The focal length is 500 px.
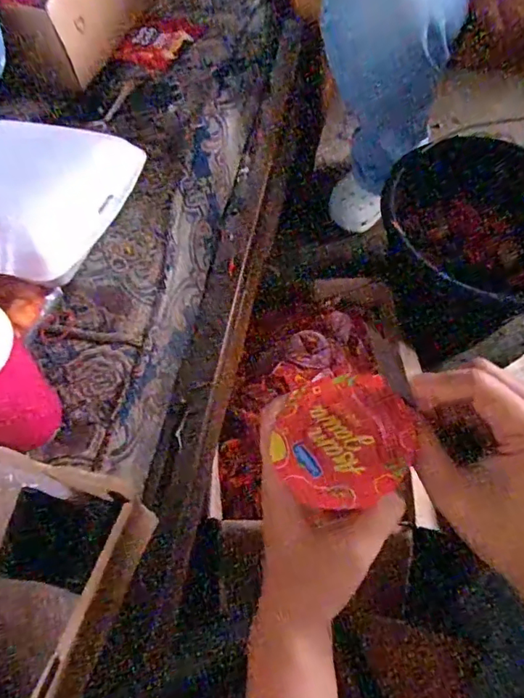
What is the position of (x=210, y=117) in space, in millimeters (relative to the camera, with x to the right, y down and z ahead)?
(-59, -267, 580)

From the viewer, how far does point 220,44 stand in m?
0.627

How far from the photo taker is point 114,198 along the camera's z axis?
46.6 centimetres

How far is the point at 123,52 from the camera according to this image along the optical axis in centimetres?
63.1

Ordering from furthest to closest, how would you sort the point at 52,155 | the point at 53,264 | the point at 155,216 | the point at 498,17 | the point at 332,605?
the point at 498,17
the point at 155,216
the point at 52,155
the point at 53,264
the point at 332,605

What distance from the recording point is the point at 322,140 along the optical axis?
88.8 centimetres

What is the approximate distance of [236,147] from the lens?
0.605 meters

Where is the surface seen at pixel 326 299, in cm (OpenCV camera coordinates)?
(9.4, -7.2, 72.9)

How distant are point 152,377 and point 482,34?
0.669 m

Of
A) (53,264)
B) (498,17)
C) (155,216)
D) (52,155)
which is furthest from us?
(498,17)

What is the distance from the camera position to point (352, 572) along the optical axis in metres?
0.255

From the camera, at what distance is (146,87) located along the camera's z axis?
61.3 centimetres

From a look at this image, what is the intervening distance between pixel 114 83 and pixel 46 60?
0.256 feet

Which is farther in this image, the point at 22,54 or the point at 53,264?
the point at 22,54

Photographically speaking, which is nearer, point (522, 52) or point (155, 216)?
point (155, 216)

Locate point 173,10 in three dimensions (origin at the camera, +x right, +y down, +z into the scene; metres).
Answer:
(-0.117, -0.444, 0.658)

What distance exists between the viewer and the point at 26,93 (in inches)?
23.19

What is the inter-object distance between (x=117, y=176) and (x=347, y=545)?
0.390 metres

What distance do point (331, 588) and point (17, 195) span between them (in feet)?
1.308

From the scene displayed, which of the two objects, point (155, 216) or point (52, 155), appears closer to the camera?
point (52, 155)

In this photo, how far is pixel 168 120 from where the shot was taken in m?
0.579

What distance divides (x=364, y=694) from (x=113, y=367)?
317mm

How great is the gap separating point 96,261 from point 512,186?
590 millimetres
